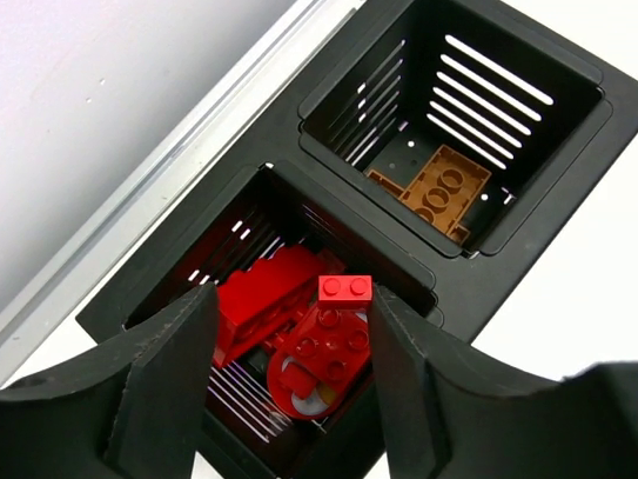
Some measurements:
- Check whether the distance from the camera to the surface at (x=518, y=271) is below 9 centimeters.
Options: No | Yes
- No
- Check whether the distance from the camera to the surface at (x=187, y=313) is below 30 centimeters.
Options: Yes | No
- Yes
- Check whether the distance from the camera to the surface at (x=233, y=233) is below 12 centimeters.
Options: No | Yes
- No
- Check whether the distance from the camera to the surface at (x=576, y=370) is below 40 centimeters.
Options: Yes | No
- Yes
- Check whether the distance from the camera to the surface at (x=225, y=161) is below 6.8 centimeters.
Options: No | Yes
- No
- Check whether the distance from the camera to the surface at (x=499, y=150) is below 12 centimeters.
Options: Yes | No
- No
